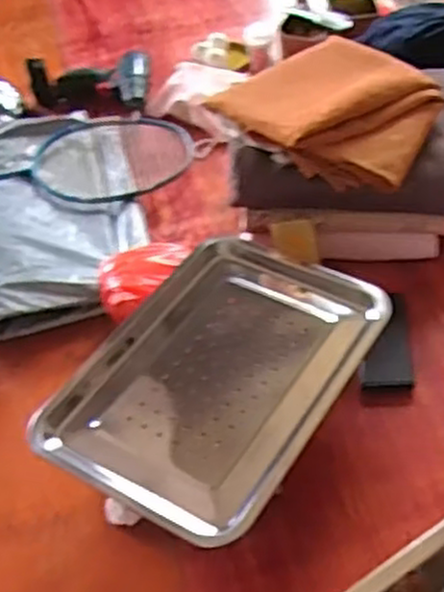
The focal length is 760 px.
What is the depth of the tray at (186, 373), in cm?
82.4
